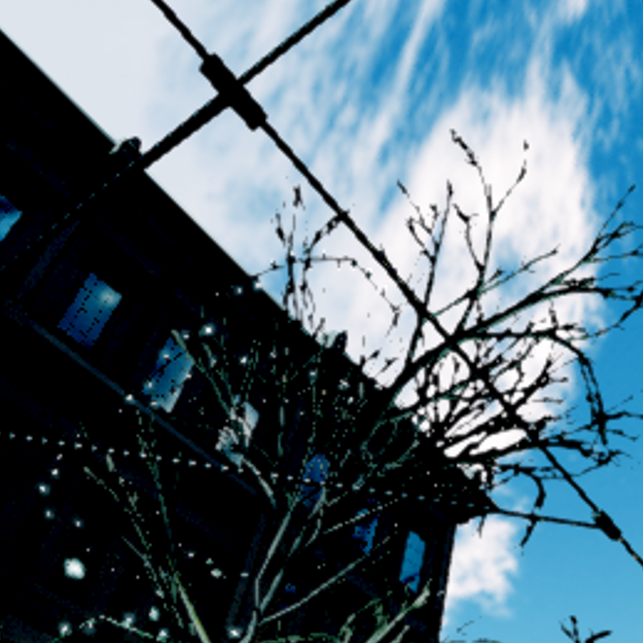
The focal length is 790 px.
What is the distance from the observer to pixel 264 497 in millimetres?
14229

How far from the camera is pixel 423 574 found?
55.3 ft

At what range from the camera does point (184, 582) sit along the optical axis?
1286 cm

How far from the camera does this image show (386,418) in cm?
860

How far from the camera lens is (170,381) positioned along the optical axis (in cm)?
1455

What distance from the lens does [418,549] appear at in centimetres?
1716

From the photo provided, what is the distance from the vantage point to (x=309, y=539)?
8717mm

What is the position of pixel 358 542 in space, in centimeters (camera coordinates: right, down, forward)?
(76, 456, 1583)

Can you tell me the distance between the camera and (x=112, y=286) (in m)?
14.5

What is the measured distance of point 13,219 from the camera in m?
13.8
